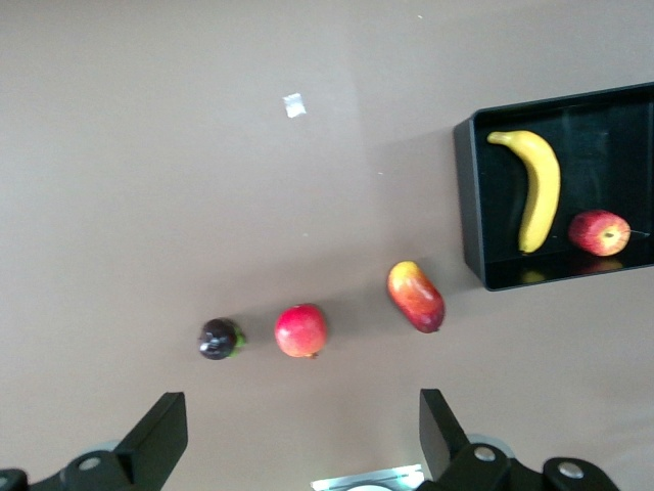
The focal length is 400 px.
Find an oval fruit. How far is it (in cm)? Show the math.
Location: (412, 291)
Opposite edges: (393, 268), (439, 325)
Apparent size = sqrt((439 - 393)**2 + (325 - 268)**2) = 73 px
Actual size ~ 11.2 cm
Distance = focal length * actual size / apparent size = 400 * 11.2 / 73 = 61.4 cm
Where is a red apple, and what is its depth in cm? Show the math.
Location: (600, 232)
Opposite edges: (589, 251), (609, 212)
Apparent size = sqrt((609 - 589)**2 + (251 - 212)**2) = 44 px
Actual size ~ 6.3 cm
Distance = focal length * actual size / apparent size = 400 * 6.3 / 44 = 57.3 cm
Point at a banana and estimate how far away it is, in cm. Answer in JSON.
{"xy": [527, 145], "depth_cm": 56.0}
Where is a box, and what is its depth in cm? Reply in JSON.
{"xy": [598, 132], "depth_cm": 59.3}
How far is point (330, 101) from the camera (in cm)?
57.5
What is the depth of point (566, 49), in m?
0.56
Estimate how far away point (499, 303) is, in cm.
65.6
